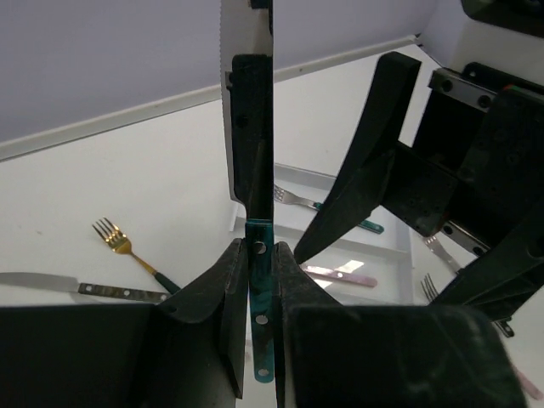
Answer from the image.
**Depth reading at point column 450, row 388 in inches? Answer in a sentence.**
From where the picture was taken, point column 450, row 388 is about 1.1 inches away.

**Point column 210, row 297 vs point column 147, row 240, which is nearer the lens? Answer in a sentence.**
Checking point column 210, row 297 against point column 147, row 240, the one with less depth is point column 210, row 297.

**I'm trying to figure out if point column 182, row 180 or point column 45, row 237 is closer to the camera. Which? Answer in a sentence.**
From the camera's viewpoint, the closer of point column 182, row 180 and point column 45, row 237 is point column 45, row 237.

**distance camera point column 435, row 25
(Unit: inches) Answer in a sentence.**
The distance from the camera to point column 435, row 25 is 33.8 inches.

**Can you tell how far point column 262, row 393 is from the camera in inches? Answer in a sentence.**
The depth at point column 262, row 393 is 15.5 inches.

